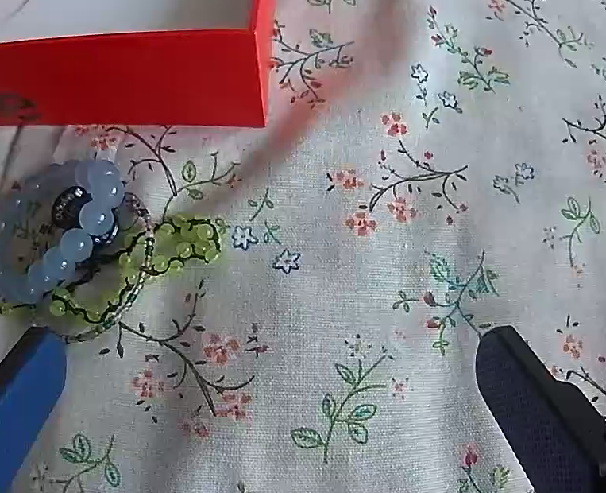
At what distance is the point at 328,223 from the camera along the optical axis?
18.5cm

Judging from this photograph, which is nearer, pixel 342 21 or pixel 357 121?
pixel 357 121

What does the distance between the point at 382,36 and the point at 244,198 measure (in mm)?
106

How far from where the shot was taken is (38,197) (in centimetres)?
18.6

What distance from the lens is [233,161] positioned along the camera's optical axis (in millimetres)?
192

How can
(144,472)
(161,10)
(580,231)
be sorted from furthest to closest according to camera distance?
(580,231), (161,10), (144,472)

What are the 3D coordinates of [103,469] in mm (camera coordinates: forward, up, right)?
(144, -78, -66)

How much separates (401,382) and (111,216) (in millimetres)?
116

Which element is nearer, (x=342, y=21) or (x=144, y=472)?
(x=144, y=472)

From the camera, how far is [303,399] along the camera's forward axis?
15.9 centimetres

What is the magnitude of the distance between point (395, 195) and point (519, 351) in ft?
0.349

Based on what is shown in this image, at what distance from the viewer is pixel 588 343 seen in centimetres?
17.5

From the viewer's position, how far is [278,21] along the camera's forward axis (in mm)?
221

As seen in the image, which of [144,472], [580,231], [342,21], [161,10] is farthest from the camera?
[342,21]

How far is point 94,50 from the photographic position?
148mm

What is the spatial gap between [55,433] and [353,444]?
0.336ft

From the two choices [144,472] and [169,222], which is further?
[169,222]

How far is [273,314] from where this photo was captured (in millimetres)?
172

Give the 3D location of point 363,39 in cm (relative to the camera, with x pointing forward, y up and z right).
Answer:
(21.7, 9.8, 3.0)

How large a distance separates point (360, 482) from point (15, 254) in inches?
6.29

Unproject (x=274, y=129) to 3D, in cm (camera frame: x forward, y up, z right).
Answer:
(19.8, 4.8, -1.2)

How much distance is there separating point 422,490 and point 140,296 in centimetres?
12.1

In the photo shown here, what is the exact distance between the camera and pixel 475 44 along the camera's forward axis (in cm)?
22.3
